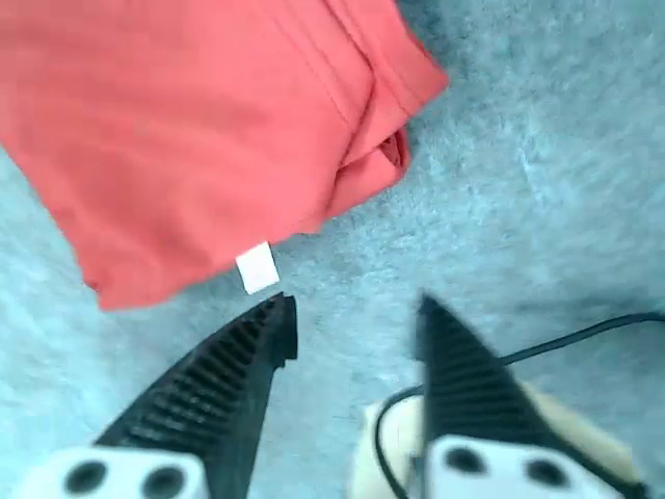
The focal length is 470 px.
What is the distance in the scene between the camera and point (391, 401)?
22.9 centimetres

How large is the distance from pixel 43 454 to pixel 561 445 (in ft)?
1.012

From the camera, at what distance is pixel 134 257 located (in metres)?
0.207

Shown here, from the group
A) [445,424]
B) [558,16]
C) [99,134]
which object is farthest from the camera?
[99,134]

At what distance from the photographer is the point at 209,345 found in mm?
108

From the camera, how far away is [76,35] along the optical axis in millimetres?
200

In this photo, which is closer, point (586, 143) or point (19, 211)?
point (586, 143)

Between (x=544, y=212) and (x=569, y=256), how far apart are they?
0.83 inches

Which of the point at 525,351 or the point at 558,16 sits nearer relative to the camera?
the point at 558,16

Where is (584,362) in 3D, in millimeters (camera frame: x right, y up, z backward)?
(111, -51, -204)

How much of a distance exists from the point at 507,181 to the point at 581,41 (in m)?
0.055

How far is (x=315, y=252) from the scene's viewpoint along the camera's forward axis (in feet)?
0.703

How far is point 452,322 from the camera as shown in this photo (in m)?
0.116

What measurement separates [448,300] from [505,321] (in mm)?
26

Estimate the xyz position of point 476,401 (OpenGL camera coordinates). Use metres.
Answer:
(0.029, -0.030, -0.090)

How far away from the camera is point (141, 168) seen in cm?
20.2

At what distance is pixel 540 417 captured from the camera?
8.5cm
